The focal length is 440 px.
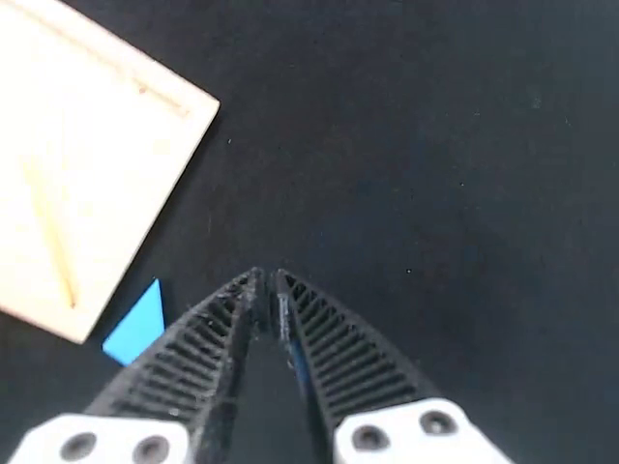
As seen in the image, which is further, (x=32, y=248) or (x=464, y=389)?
(x=464, y=389)

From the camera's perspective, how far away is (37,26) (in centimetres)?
19.3

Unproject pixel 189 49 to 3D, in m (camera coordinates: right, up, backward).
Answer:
(-0.056, 0.085, -0.214)

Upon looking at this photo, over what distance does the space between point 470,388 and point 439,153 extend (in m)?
0.130

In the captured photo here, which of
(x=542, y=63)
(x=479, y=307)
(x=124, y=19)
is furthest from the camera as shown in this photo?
(x=542, y=63)

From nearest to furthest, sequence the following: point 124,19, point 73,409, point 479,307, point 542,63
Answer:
point 73,409, point 124,19, point 479,307, point 542,63

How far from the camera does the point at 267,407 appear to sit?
0.203 meters

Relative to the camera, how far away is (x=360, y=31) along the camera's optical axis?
0.247 metres

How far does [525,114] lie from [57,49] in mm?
261

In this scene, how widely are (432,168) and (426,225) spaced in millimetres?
34

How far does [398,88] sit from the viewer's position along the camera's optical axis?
9.82 inches

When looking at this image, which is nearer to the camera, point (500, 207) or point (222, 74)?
point (222, 74)

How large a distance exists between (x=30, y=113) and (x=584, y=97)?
1.067 feet

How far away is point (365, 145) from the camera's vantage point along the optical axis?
23.8 centimetres

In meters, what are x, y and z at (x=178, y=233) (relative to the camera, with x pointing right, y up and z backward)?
(-0.057, -0.004, -0.201)

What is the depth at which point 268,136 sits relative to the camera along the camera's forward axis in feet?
0.725

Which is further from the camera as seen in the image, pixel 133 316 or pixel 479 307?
pixel 479 307

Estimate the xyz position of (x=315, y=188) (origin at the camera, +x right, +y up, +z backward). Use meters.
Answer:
(0.006, 0.019, -0.225)

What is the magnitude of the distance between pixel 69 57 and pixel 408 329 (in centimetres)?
20.7

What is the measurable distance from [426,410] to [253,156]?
0.160m

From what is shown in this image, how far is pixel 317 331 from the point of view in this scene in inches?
4.17

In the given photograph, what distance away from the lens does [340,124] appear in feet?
0.770

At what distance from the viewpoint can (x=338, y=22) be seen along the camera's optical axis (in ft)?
0.798
